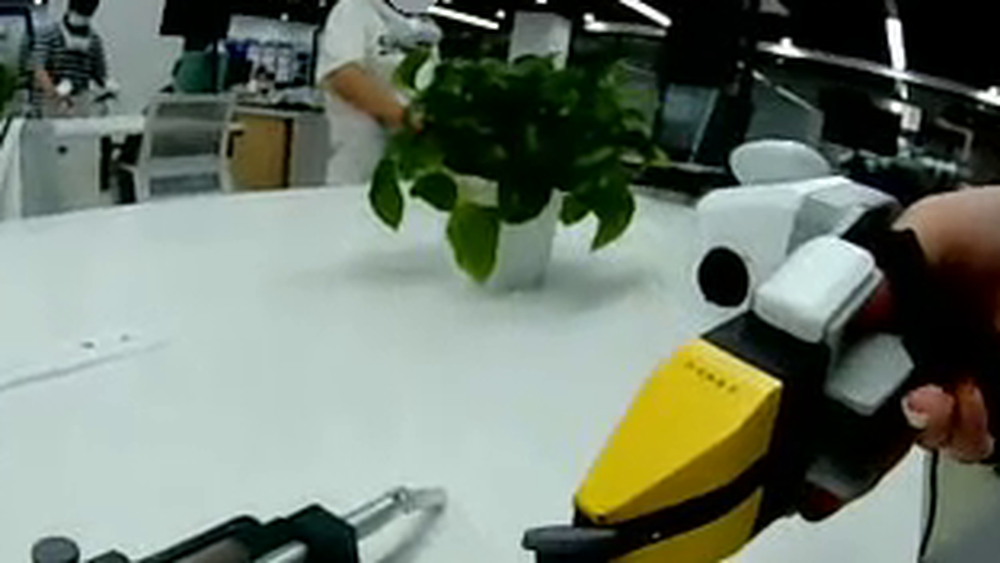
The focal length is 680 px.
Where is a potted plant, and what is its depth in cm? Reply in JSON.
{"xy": [531, 142], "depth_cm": 70.7}
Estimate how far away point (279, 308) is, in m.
0.64
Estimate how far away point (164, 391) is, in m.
0.44
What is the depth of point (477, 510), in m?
0.36
